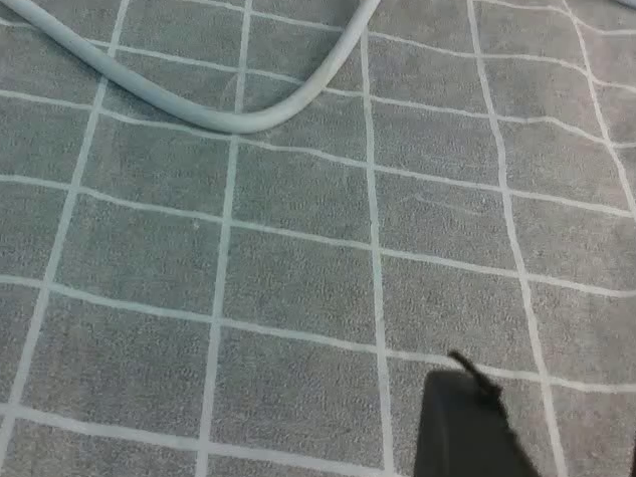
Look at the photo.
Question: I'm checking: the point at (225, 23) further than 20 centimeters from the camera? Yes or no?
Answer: Yes.

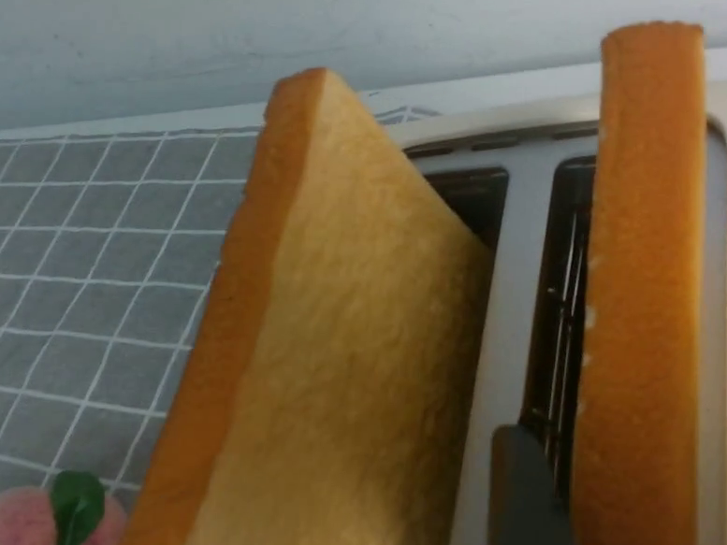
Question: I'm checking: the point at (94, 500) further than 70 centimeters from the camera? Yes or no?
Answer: No.

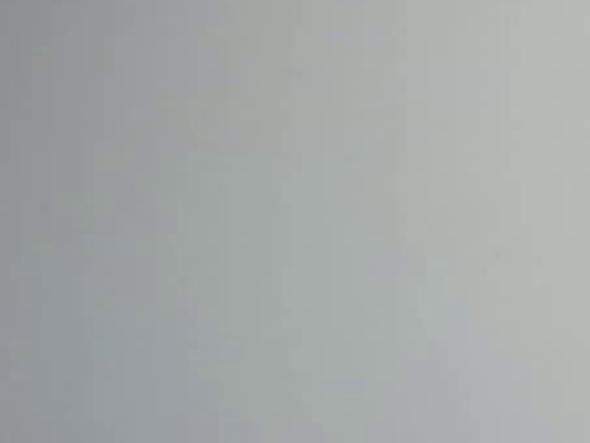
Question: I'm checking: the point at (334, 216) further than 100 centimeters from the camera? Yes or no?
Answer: No.

